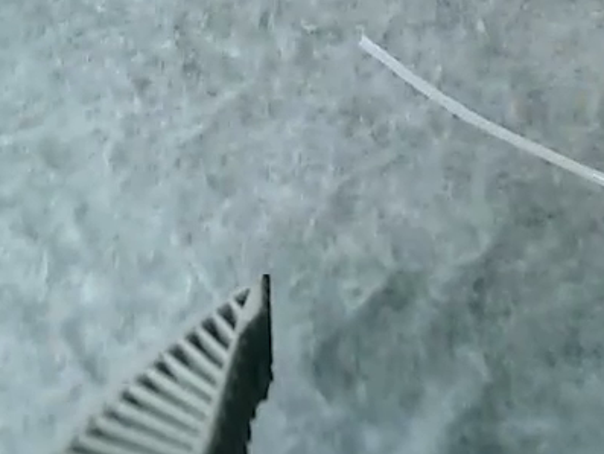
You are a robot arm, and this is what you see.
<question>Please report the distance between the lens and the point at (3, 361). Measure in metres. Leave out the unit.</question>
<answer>0.203</answer>
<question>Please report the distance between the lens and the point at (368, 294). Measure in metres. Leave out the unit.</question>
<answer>0.197</answer>
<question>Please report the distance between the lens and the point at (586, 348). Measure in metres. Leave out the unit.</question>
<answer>0.184</answer>
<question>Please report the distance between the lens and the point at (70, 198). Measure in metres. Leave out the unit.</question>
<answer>0.220</answer>
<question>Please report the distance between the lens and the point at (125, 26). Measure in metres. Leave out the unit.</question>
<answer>0.246</answer>
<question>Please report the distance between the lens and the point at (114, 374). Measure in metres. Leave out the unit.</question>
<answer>0.196</answer>
